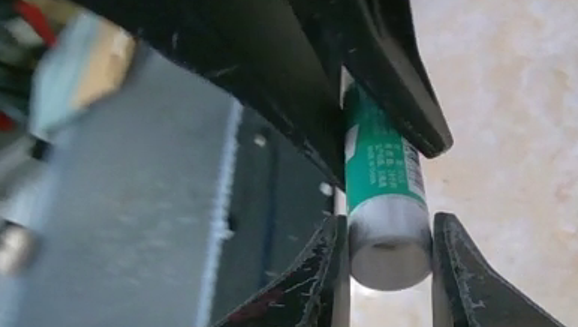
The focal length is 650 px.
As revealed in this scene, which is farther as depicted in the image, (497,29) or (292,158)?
(292,158)

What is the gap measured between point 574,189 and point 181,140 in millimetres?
425

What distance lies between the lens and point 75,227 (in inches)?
29.77

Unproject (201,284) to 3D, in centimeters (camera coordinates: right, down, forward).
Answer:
(-6.6, 9.5, 53.8)

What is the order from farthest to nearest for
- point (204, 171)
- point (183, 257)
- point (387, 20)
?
point (204, 171) → point (183, 257) → point (387, 20)

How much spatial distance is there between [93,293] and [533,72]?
0.471 m

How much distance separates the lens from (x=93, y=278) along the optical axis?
67.6 cm

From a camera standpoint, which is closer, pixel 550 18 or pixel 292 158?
pixel 550 18

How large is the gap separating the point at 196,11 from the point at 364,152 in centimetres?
5.0

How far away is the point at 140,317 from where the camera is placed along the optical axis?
58.3 centimetres

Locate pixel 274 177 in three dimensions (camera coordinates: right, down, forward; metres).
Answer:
(-0.009, 0.011, 0.526)

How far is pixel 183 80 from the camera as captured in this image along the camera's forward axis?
0.723m

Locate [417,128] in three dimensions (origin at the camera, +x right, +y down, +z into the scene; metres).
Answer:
(0.032, -0.009, 0.158)

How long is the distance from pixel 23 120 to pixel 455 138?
4.010 meters

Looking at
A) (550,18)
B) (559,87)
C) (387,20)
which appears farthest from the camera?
(550,18)

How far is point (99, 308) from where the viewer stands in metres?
0.641

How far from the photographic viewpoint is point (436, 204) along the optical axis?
1.303 ft

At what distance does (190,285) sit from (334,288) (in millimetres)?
460

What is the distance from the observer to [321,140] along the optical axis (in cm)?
16.5

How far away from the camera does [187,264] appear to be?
22.19 inches

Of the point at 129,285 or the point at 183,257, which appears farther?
the point at 129,285

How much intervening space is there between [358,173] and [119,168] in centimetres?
61.8

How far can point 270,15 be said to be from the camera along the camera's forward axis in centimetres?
17.2
